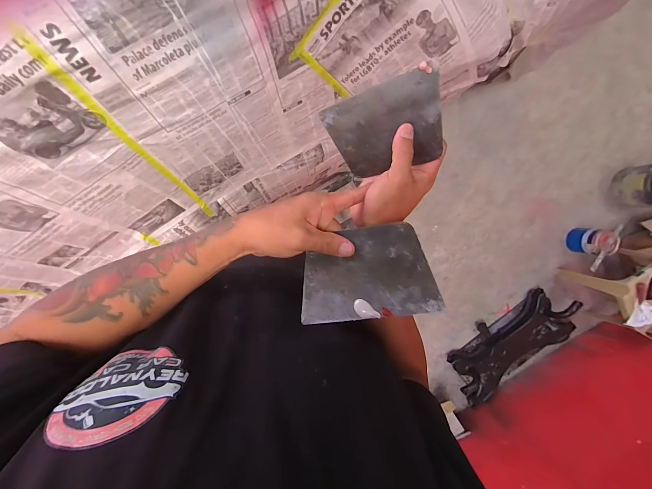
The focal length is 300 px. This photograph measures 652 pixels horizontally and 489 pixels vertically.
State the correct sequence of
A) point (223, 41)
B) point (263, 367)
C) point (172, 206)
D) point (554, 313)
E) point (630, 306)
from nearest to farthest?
point (263, 367)
point (223, 41)
point (172, 206)
point (630, 306)
point (554, 313)

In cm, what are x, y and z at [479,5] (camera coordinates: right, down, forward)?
(37.6, -58.6, 74.0)

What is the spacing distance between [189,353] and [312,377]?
9.8cm

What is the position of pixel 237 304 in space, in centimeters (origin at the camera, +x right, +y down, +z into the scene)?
(-9.1, 6.2, 31.1)

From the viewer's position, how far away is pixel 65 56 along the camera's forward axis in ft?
1.515

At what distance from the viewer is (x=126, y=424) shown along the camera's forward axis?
0.180 meters

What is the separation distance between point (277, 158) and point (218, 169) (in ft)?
0.573

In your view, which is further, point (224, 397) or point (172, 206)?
point (172, 206)

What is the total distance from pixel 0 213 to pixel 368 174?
0.720m

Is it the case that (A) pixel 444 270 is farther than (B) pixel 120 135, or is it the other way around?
(A) pixel 444 270

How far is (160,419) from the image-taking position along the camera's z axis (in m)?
0.186

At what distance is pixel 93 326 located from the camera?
10.56 inches

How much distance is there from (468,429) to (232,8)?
7.391ft

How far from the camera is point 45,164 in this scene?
56.7 cm

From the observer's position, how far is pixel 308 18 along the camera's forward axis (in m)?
0.602

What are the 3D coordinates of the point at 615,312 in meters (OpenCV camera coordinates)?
(1.716, 0.405, 1.785)

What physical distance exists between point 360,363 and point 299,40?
649mm

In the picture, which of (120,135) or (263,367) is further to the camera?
(120,135)

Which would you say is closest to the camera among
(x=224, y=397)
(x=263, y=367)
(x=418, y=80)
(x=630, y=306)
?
(x=224, y=397)

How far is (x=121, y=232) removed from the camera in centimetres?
80.7

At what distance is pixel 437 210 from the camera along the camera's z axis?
1859 millimetres

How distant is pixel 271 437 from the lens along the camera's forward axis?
0.636 ft

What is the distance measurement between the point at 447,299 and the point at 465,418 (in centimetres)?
71.7
